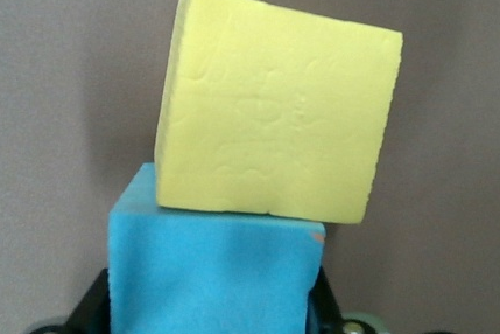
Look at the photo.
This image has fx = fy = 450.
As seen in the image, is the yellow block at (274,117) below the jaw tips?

No.

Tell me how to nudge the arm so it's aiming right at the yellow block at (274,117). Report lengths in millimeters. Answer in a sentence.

To point right at the yellow block at (274,117), I need to shift 19mm right and 65mm up.

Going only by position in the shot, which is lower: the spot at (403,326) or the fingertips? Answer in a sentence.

In the shot, the spot at (403,326) appears lower than the fingertips.

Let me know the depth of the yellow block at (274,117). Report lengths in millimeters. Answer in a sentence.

The camera is separated from the yellow block at (274,117) by 123mm.

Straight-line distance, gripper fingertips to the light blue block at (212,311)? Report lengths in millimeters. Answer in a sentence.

Right now, the light blue block at (212,311) is 36mm from the gripper tips.

